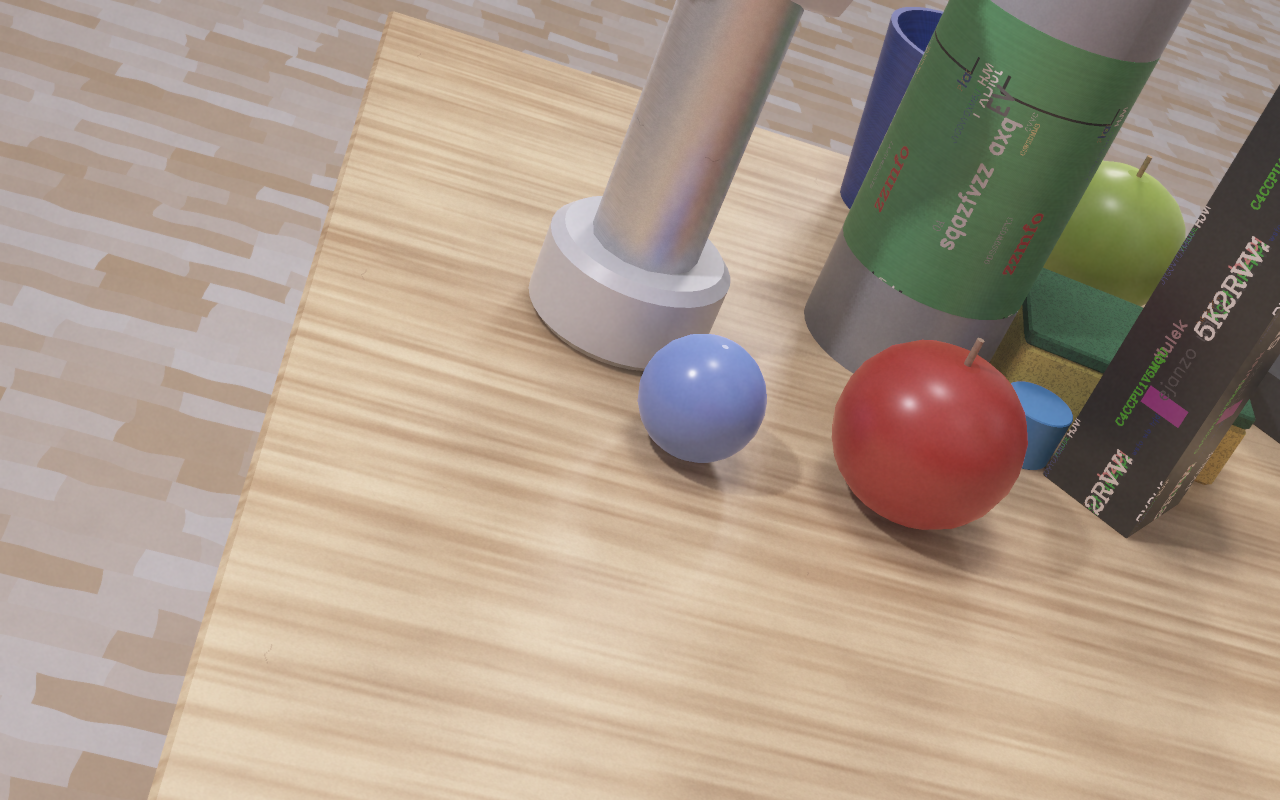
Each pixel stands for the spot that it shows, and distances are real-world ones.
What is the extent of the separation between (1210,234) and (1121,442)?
3.31 inches

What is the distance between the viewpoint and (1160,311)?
0.584 meters

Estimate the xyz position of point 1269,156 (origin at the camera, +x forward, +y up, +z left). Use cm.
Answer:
(54.7, 8.0, -20.7)

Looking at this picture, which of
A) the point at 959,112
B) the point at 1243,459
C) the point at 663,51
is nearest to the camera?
the point at 663,51

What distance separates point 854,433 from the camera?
54.8cm

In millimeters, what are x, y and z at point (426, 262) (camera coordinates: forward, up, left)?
(603, 50, 77)

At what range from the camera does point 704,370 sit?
53.2cm

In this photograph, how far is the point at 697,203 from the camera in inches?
22.32

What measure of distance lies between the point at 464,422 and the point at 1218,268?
261mm

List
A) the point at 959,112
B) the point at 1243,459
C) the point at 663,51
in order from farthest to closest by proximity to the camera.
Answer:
1. the point at 1243,459
2. the point at 959,112
3. the point at 663,51

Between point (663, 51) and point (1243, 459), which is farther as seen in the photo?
point (1243, 459)

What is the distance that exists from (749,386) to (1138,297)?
0.271m

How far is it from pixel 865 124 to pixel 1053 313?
139 mm

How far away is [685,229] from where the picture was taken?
0.573m

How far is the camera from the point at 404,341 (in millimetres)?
559

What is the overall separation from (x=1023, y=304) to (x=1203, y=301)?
0.340 feet

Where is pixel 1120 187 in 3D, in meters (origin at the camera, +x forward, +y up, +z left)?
(0.723, 0.092, -0.209)

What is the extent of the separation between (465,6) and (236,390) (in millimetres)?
1220

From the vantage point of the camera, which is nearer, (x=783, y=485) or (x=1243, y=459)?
(x=783, y=485)

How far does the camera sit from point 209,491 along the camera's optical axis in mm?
1628

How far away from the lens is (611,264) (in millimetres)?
575

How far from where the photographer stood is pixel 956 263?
609mm
